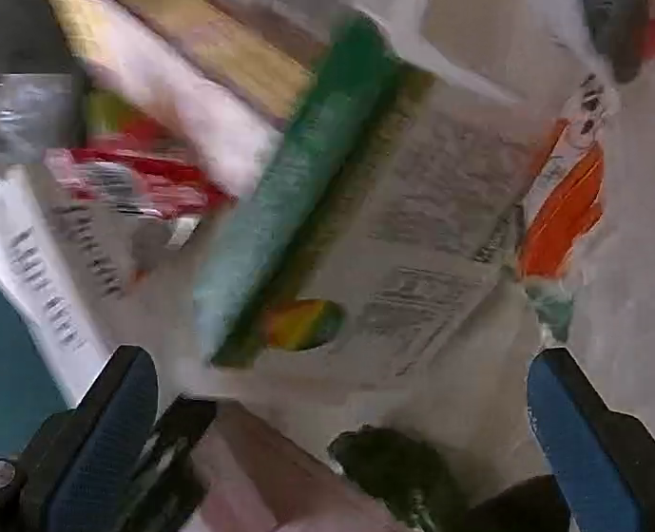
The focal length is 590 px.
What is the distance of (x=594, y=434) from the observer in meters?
0.081

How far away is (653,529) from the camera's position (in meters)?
0.062

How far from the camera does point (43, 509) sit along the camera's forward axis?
0.061 metres

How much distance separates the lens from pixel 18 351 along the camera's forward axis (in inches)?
42.42
